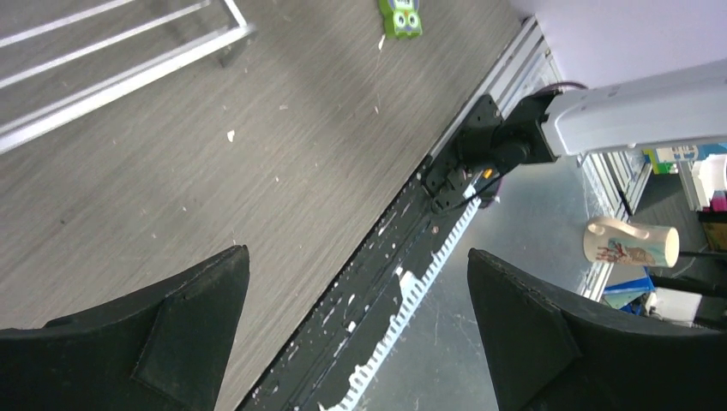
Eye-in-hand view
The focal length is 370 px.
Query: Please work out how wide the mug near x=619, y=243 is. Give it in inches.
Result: 3
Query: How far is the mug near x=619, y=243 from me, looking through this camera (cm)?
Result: 72
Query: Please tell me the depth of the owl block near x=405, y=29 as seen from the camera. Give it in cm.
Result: 47
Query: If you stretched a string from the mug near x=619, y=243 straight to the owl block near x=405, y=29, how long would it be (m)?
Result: 0.59
